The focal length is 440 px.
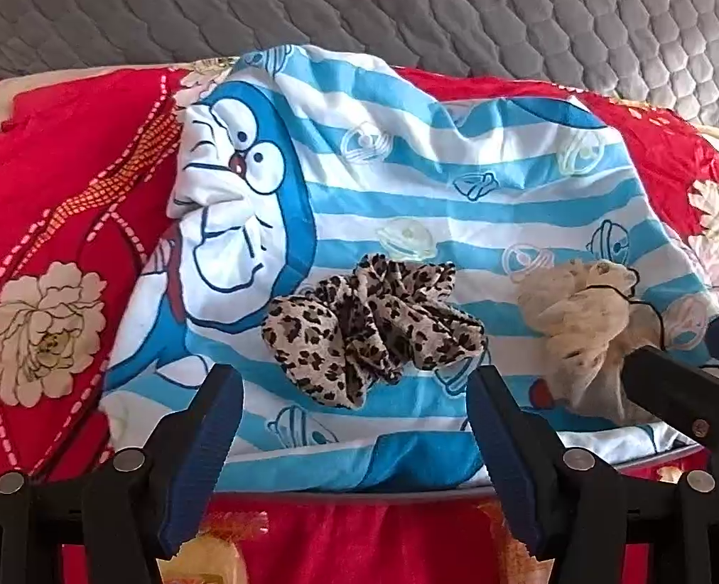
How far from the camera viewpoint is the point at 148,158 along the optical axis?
289mm

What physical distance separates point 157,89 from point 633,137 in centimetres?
47.3

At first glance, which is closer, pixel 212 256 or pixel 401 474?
pixel 401 474

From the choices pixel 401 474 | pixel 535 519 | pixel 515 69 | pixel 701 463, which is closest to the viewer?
pixel 535 519

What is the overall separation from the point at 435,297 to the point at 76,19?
53.1 cm

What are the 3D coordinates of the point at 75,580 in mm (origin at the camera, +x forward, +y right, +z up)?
(137, -129, -137)

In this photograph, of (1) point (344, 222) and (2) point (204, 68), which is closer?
(1) point (344, 222)

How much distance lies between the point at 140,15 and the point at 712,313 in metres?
0.602

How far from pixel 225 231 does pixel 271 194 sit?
0.237 feet

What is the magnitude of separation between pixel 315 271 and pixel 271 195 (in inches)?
2.56

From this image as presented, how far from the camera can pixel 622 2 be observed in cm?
41.6

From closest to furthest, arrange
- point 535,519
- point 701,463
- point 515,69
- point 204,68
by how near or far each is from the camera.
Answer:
point 535,519
point 701,463
point 204,68
point 515,69

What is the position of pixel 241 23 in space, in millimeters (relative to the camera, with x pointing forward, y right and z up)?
(424, -137, 308)

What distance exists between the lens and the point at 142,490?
2.76 inches

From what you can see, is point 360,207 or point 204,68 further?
point 204,68

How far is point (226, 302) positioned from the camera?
236 mm

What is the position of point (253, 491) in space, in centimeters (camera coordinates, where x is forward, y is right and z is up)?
(14.6, -3.8, -7.4)

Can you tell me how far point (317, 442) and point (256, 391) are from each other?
0.038 m

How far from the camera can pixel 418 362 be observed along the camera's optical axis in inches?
7.77

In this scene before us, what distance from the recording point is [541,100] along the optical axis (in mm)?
257

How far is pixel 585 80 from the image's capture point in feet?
1.631

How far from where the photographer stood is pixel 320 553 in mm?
169

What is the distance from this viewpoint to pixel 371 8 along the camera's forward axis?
1.400 feet
